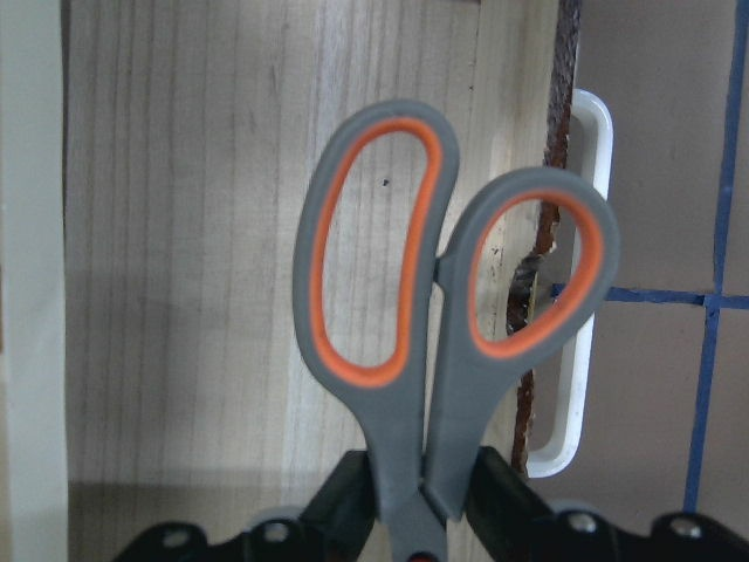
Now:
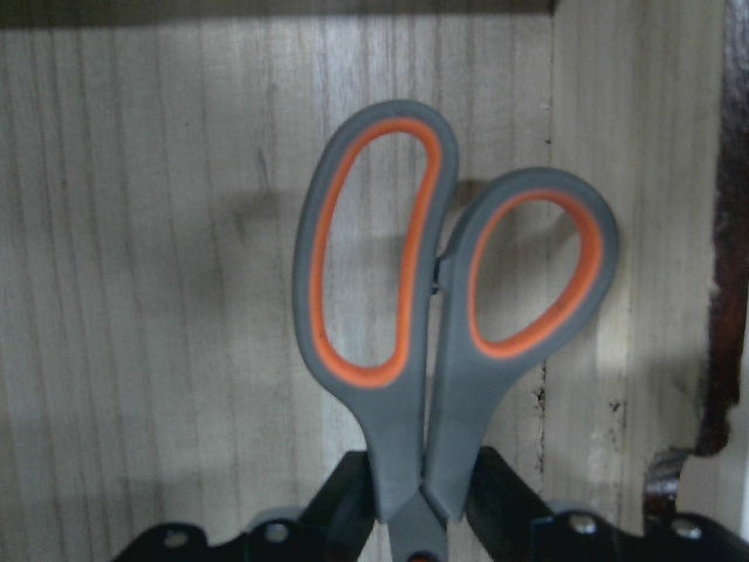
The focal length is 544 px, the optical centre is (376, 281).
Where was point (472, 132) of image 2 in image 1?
[420, 74]
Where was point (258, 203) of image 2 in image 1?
[266, 104]
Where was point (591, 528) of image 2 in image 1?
on the gripper
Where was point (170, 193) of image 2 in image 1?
[205, 89]
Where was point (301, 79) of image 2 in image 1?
[306, 22]
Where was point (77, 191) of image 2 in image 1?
[138, 79]
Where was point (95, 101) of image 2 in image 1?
[160, 18]
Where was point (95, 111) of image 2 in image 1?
[159, 25]
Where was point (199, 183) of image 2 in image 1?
[227, 85]
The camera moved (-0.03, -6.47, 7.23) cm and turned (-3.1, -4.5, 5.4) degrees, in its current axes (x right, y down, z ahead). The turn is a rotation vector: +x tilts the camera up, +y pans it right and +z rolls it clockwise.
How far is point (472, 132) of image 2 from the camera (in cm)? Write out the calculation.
In image 1: (420, 74)
Lens distortion: small
With the camera's turn undone = (420, 74) rotated by (3.1, 4.5, -5.4) degrees = (443, 32)
Shift in y = 32 - 132 = -100 px
Pixels from centre = 32 - 281 = -249 px
Depth = (focal length * move down - pixels from centre * move ahead) / shift = (544 * (-6.47) - (-249) * 7.23) / (-100) = (-3519.68 - (-1800.27)) / (-100) = -1719.41 / (-100) = 17.2 cm
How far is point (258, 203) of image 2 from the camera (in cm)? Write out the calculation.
In image 1: (266, 104)
Lens distortion: small
With the camera's turn undone = (266, 104) rotated by (3.1, 4.5, -5.4) degrees = (291, 83)
Shift in y = 83 - 203 = -120 px
Pixels from centre = 83 - 281 = -198 px
Depth = (focal length * move down - pixels from centre * move ahead) / shift = (544 * (-6.47) - (-198) * 7.23) / (-120) = (-3519.68 - (-1431.54)) / (-120) = -2088.14 / (-120) = 17.4 cm
